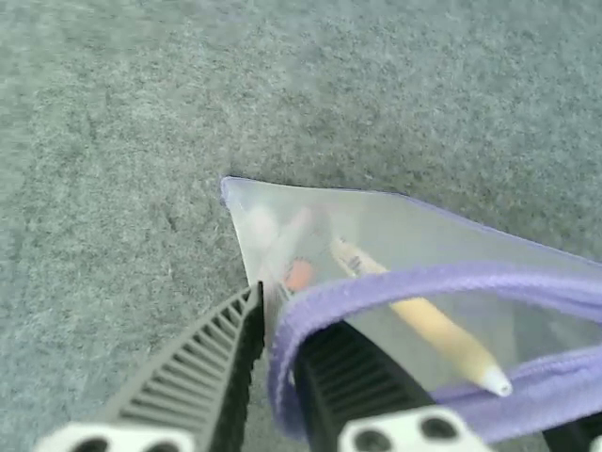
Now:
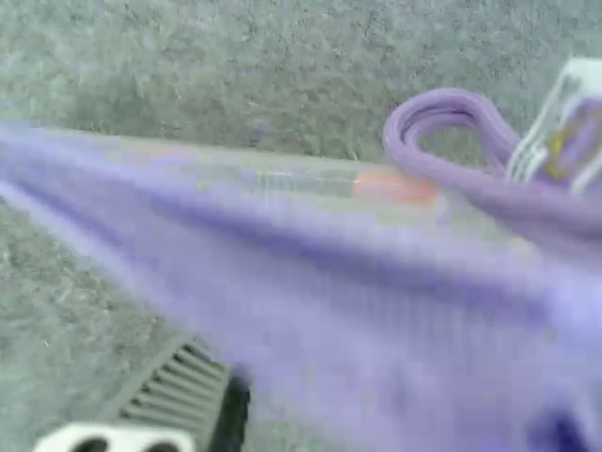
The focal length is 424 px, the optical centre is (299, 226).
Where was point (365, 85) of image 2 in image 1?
[462, 171]
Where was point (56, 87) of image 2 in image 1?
[224, 147]
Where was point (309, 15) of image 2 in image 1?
[423, 109]
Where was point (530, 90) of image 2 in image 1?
out of view
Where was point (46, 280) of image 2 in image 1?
[193, 295]
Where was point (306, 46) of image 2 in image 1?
[417, 134]
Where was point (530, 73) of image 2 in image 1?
out of view
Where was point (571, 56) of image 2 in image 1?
out of view
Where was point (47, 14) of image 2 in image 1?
[225, 91]
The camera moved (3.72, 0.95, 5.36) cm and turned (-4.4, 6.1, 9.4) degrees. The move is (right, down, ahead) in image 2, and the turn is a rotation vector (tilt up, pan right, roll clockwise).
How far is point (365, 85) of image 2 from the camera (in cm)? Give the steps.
Same point in image 1: (462, 171)
Lens distortion: small
With the camera's turn undone = (462, 171) rotated by (4.4, -6.1, -9.4) degrees = (401, 118)
Shift in x = 401 - 365 = 36 px
Pixels from centre = 401 - 299 = 102 px
Depth = (focal length · move right - pixels from centre · move ahead) / shift = (424 · 3.72 - 102 · 5.36) / 36 = (1577.28 - 546.72) / 36 = 1030.56 / 36 = 28.6 cm
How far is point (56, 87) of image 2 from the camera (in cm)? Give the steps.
Same point in image 1: (224, 147)
Lens distortion: small
With the camera's turn undone = (224, 147) rotated by (4.4, -6.1, -9.4) degrees = (160, 128)
Shift in x = 160 - 56 = 104 px
Pixels from centre = 160 - 299 = -139 px
Depth = (focal length · move right - pixels from centre · move ahead) / shift = (424 · 3.72 - (-139) · 5.36) / 104 = (1577.28 - (-745.04)) / 104 = 2322.32 / 104 = 22.3 cm
